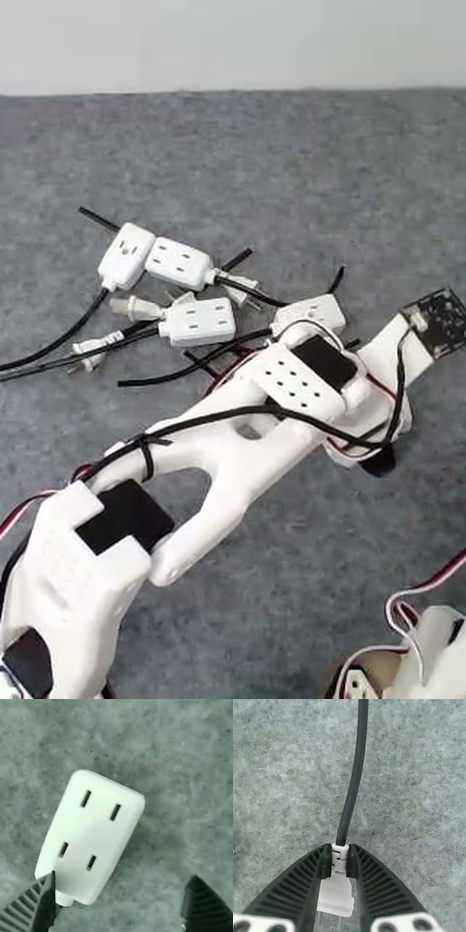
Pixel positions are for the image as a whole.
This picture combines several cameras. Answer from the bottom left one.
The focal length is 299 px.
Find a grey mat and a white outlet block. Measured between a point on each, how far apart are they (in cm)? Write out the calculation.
Grey mat: at (222, 752), depth ≈ 12.9 cm
White outlet block: at (91, 835), depth ≈ 11.5 cm
Difference in the image plane ≈ 6.6 cm
Depth difference = 12.9 - 11.5 = 1.4 cm
Total distance = √(difference in the image plane² + depth difference²) = √(6.6² + 1.4²) = 6.7 cm
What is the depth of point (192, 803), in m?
0.131
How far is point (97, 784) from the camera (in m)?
0.112
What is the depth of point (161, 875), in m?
0.135
